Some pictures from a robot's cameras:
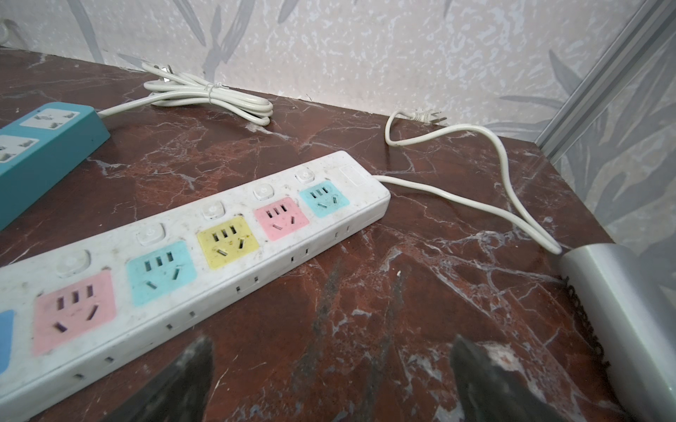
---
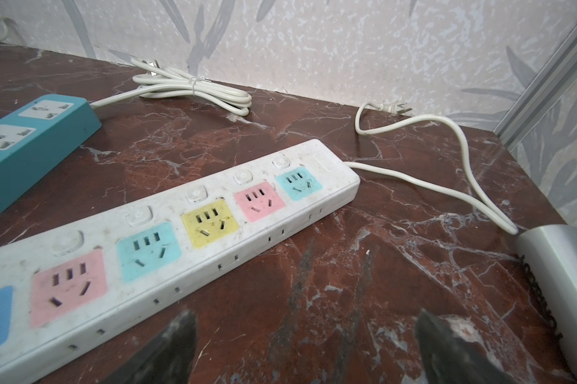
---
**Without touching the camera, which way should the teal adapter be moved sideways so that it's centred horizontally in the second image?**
Right.

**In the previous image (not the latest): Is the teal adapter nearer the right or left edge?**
Left.

